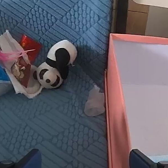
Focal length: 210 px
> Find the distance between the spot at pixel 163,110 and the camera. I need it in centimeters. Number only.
39.8
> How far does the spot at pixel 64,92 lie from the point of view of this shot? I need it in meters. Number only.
0.427
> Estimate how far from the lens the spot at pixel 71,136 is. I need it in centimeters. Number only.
34.7
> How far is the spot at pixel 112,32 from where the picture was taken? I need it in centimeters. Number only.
39.7
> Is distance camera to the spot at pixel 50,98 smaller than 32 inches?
yes
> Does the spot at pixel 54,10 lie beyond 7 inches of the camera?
yes
